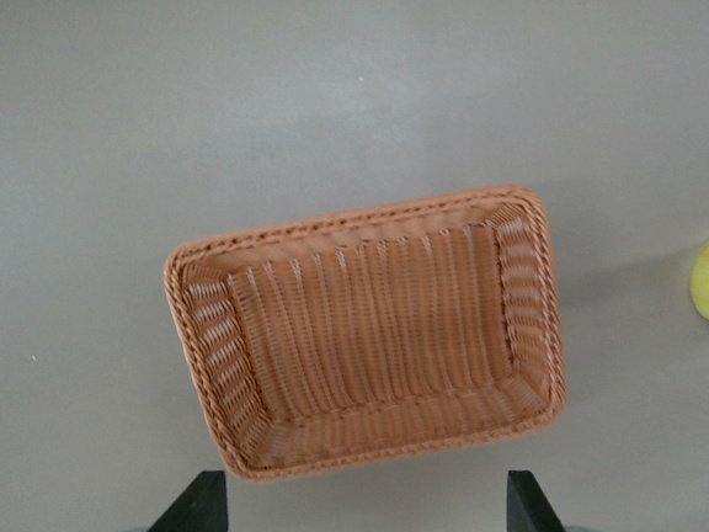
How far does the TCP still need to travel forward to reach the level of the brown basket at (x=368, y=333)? 13.1 in.
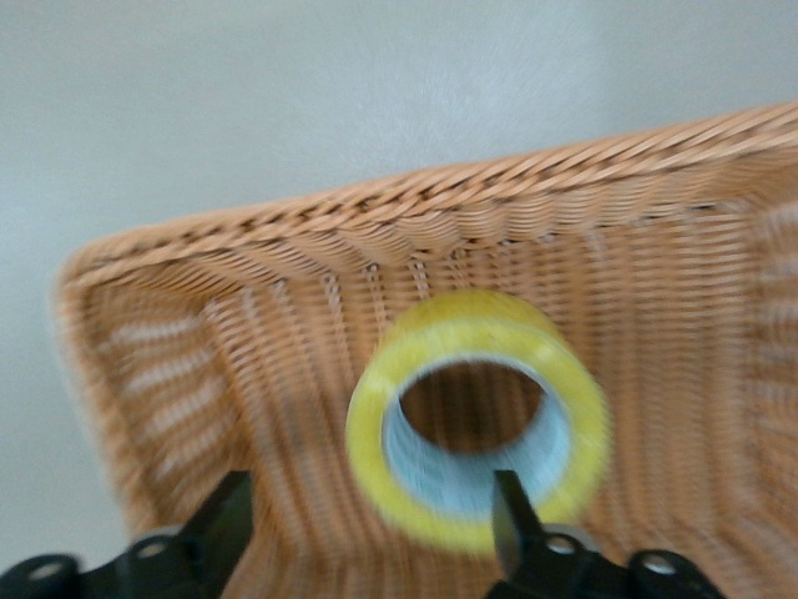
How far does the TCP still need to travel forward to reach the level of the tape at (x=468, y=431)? 3.7 in.
